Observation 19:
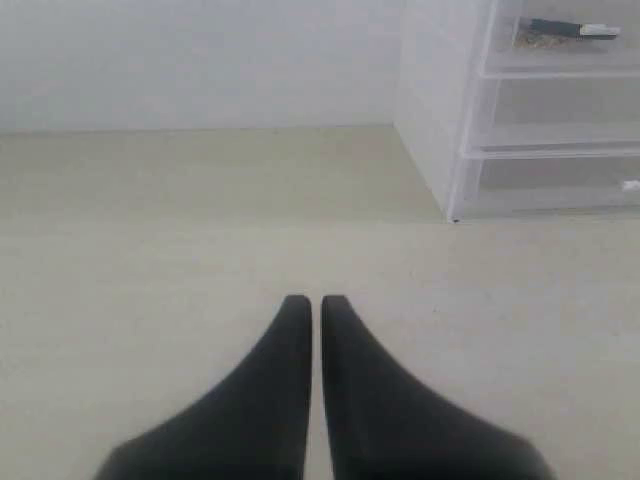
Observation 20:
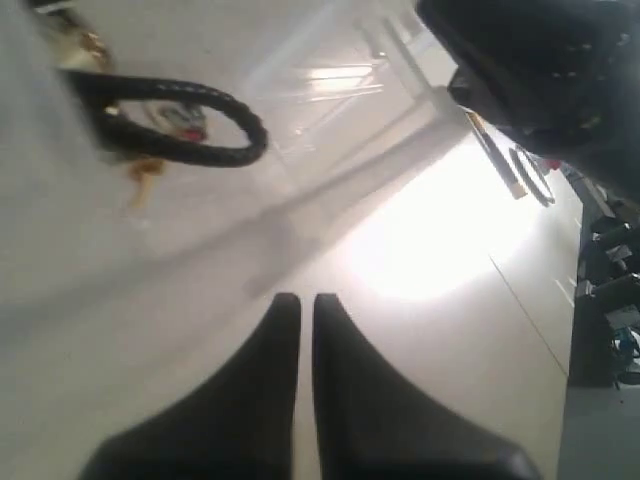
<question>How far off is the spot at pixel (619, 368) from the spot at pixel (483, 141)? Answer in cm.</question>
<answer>62.3</answer>
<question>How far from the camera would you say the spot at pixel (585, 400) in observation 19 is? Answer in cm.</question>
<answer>32.8</answer>
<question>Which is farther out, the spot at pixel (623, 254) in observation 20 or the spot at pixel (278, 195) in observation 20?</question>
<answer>spot at pixel (623, 254) in observation 20</answer>
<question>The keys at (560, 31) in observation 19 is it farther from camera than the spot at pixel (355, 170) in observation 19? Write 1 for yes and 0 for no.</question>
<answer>0</answer>
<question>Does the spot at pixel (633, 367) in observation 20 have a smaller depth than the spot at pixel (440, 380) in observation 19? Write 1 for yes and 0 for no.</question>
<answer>0</answer>
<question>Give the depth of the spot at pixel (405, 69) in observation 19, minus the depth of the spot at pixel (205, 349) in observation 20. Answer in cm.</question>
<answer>30.3</answer>
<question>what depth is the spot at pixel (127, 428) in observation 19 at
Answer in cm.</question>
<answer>30.2</answer>
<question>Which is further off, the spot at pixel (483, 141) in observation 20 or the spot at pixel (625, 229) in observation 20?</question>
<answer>spot at pixel (625, 229) in observation 20</answer>
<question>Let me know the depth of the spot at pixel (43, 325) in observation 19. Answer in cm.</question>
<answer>36.9</answer>
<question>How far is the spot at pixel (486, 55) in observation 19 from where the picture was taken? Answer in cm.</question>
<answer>40.2</answer>
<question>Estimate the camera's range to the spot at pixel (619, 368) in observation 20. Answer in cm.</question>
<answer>115.6</answer>
